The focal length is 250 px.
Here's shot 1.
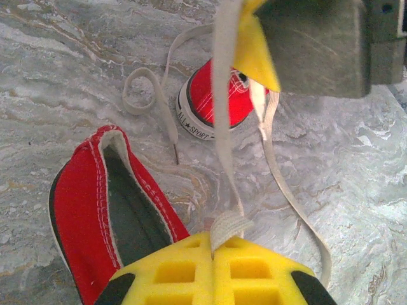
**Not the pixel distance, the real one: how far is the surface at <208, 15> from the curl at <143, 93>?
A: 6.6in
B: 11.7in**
A

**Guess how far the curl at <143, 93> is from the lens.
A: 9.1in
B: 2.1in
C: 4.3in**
A

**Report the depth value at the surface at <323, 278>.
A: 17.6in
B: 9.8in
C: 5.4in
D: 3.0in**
B

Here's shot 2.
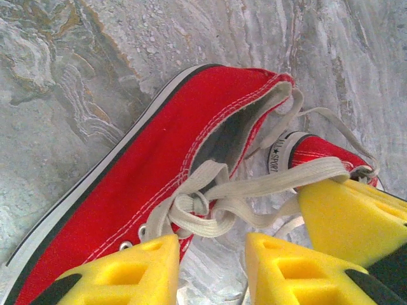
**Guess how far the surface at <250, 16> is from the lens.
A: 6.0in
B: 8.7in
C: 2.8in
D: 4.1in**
B

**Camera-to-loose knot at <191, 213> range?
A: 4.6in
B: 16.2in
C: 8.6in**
A

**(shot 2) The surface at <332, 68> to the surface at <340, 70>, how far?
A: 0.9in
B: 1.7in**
A

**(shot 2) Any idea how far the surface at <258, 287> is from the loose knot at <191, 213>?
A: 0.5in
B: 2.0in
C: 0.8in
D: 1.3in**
B

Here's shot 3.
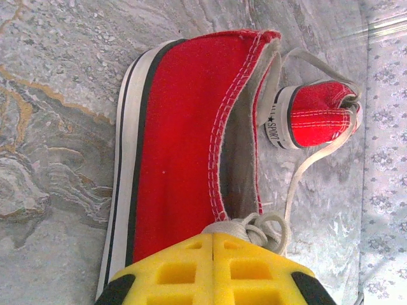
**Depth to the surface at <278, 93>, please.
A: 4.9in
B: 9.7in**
B

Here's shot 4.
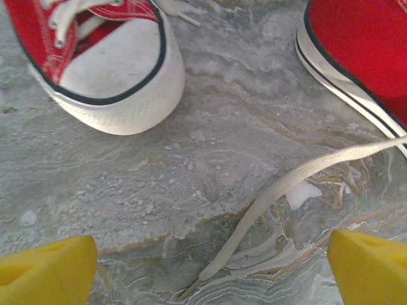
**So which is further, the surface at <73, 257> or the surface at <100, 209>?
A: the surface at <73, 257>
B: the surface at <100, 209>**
B

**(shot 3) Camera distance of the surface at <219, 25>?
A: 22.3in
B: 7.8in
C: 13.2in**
B

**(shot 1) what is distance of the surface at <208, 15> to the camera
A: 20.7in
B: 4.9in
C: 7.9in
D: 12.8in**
D

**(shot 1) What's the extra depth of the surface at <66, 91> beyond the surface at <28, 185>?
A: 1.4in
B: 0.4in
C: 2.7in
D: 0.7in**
A

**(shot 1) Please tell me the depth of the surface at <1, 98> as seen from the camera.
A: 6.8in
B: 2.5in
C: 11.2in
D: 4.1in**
A

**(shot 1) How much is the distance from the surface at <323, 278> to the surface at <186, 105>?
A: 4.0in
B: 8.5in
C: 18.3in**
B

